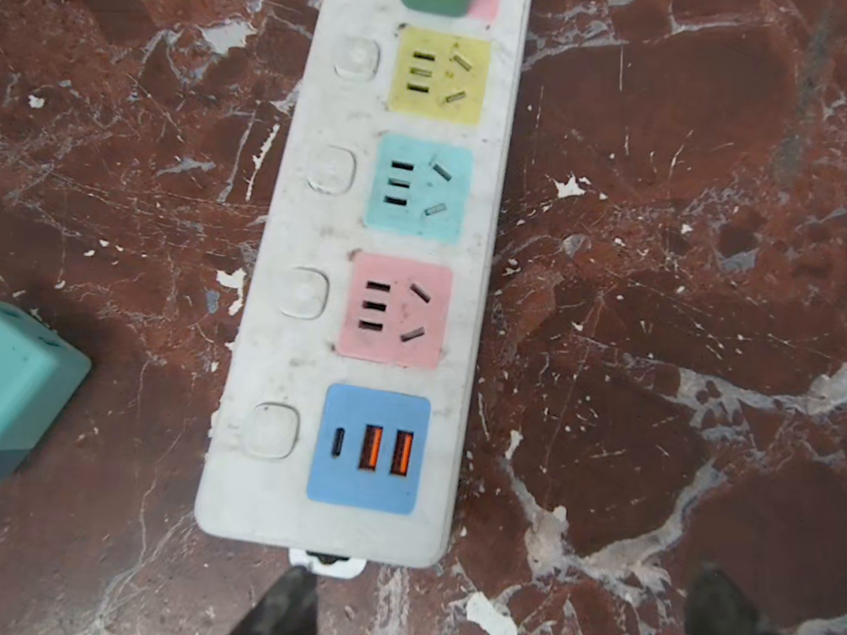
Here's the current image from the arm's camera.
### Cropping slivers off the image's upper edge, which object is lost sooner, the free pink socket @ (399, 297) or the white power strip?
The free pink socket.

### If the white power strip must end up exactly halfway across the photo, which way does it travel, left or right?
Right.

